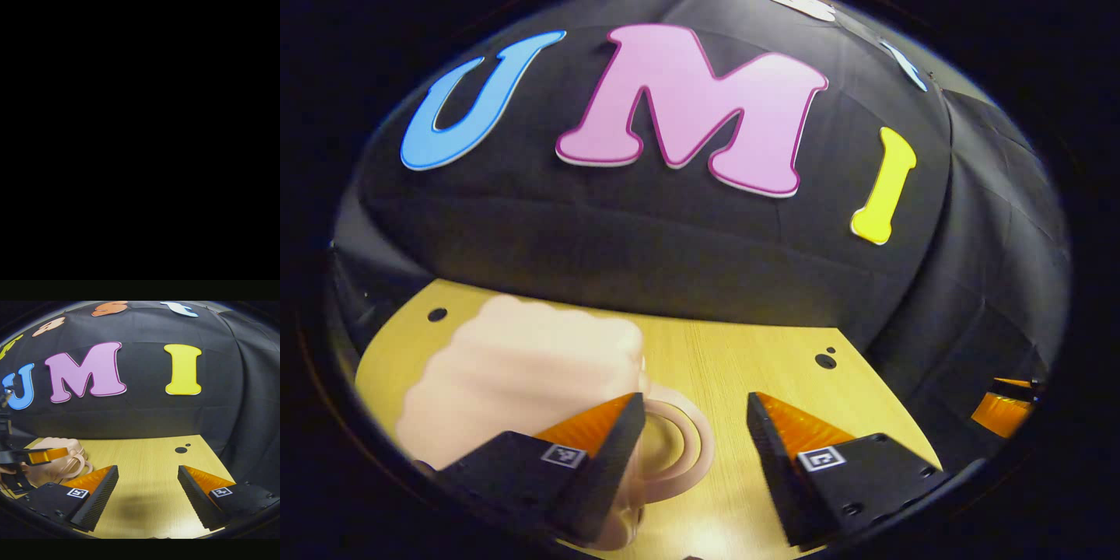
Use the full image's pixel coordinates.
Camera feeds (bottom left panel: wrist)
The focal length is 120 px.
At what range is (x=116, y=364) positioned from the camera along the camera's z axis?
0.396m

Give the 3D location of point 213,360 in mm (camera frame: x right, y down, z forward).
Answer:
(316, -314, 369)

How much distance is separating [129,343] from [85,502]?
1.642ft

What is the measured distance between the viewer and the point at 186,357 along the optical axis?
1.239ft

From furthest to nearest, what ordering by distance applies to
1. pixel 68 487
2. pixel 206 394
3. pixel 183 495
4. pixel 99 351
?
pixel 206 394 → pixel 99 351 → pixel 183 495 → pixel 68 487

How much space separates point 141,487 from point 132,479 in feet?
0.170

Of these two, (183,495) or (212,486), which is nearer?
(212,486)

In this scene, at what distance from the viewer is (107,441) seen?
608mm

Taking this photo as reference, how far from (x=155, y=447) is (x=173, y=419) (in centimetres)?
16.7

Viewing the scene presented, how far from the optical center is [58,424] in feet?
1.772

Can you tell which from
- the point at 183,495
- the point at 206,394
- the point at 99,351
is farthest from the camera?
the point at 206,394

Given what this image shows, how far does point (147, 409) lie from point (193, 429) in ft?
0.886

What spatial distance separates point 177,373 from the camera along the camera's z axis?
41.6 centimetres

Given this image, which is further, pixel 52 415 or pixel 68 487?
pixel 52 415

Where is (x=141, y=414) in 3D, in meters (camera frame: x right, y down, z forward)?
(0.004, -0.026, 0.519)

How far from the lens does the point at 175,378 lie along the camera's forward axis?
0.428 metres

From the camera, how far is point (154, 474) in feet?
1.183

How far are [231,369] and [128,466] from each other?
69.6 cm

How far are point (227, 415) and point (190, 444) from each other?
0.967ft

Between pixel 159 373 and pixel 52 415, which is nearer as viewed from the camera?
pixel 159 373

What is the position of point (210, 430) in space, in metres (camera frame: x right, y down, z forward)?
(0.388, 0.060, 0.565)

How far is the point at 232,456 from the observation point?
54.6 centimetres
